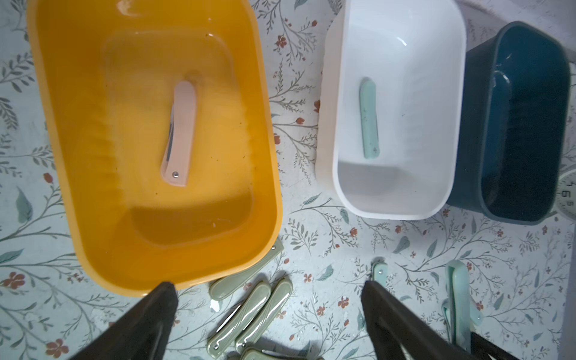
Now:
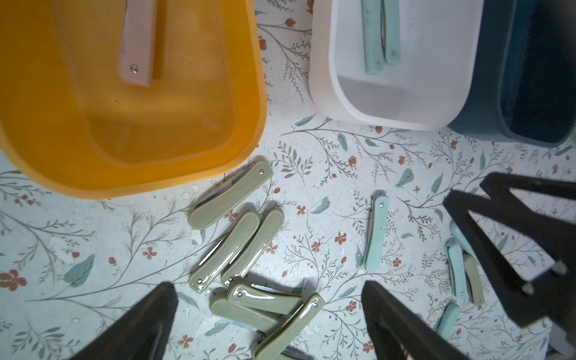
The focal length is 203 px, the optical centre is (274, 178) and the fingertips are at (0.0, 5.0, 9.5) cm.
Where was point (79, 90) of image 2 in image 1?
[128, 187]
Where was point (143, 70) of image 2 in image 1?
[182, 175]
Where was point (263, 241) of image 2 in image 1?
[273, 308]
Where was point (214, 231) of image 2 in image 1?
[231, 300]
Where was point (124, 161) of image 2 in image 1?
[159, 243]
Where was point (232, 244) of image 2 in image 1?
[247, 312]
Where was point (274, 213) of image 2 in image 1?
[283, 284]
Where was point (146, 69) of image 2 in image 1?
[185, 174]
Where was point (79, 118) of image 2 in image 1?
[126, 212]
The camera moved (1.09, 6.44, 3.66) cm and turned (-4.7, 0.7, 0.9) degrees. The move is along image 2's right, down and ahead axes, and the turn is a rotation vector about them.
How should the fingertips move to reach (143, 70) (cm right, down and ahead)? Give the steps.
Same point in image 1: (182, 175)
Lens distortion: small
Corrected for the turn = (182, 175) rotated by (4.7, -0.7, -0.9) degrees = (178, 160)
Shift in y = 160 - 70 = 90 px
Pixels from centre = 160 - 178 = -18 px
Depth = (focal length · move down - pixels from centre · move ahead) / shift = (203 · 6.44 - (-18) · 3.66) / 90 = (1307.32 - (-65.88)) / 90 = 1373.2 / 90 = 15.3 cm
Right of the camera ≈ -9.9 cm
Down from the camera ≈ -7.7 cm
Offset = (right, down, depth) - fingertips = (-9.9, -7.7, 15.3) - (0.0, 5.0, 9.5) = (-9.9, -12.7, 5.8) cm
Would closing now pinch that exact spot? no
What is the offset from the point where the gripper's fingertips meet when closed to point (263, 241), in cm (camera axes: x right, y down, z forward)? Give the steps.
Same point in image 1: (273, 308)
Lens distortion: small, but non-square pixels can throw off triangulation
Estimated depth ≈ 22.6 cm
Right of the camera ≈ -1.2 cm
Down from the camera ≈ 6.6 cm
Offset = (right, down, depth) - fingertips = (-1.2, 6.6, 22.6) - (0.0, 5.0, 9.5) = (-1.2, 1.6, 13.1) cm
Would closing now pinch that exact spot? no
